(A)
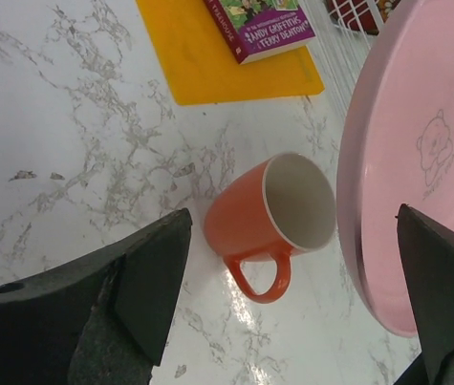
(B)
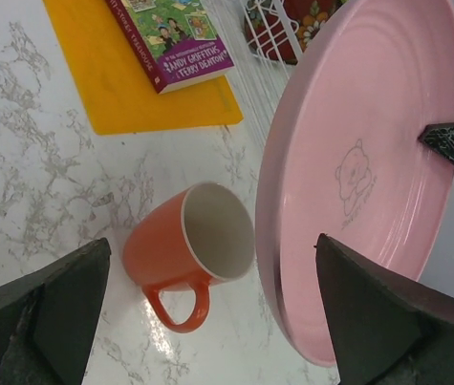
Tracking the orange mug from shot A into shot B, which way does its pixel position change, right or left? Left
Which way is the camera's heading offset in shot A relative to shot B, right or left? Left
